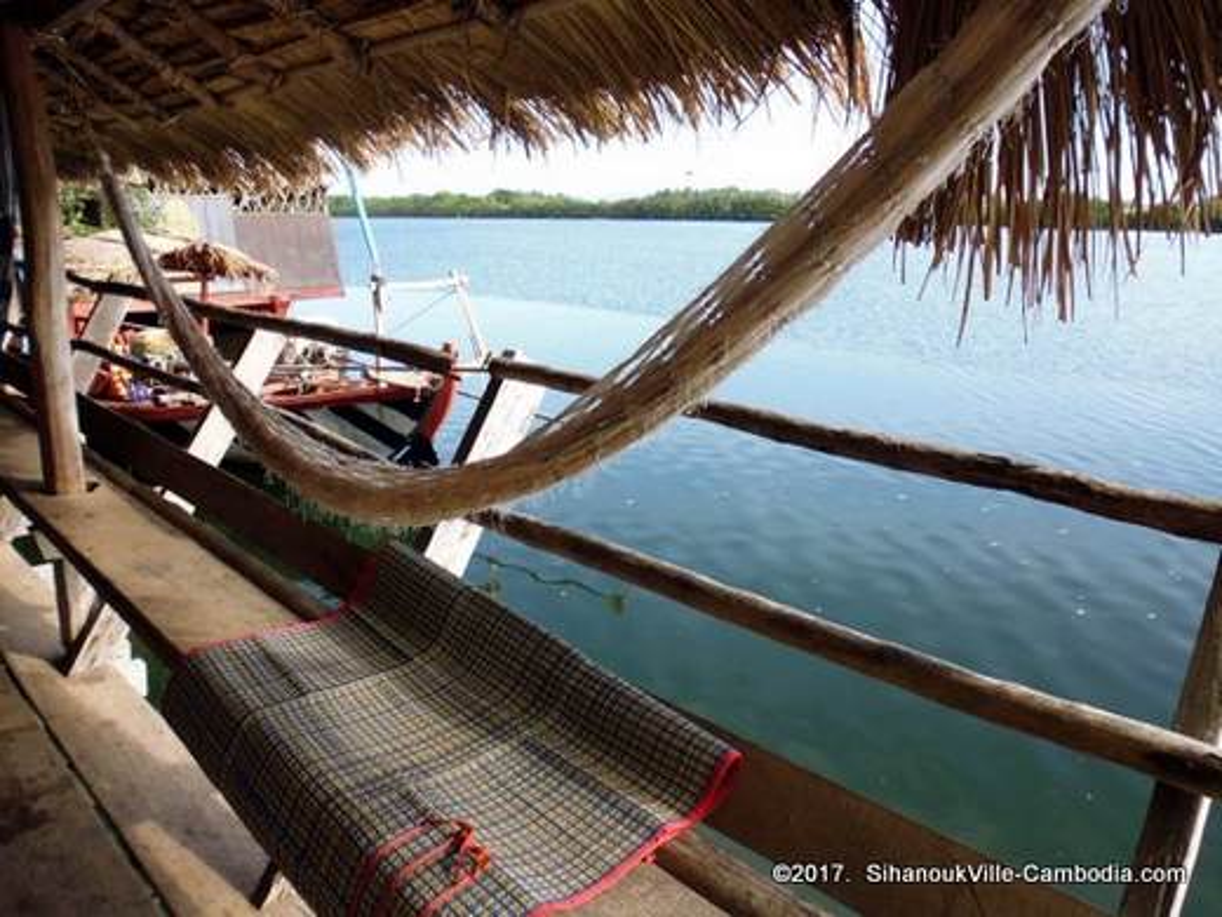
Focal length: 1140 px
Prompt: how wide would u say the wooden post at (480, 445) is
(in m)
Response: 0.14 m

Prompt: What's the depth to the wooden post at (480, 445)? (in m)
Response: 3.72 m

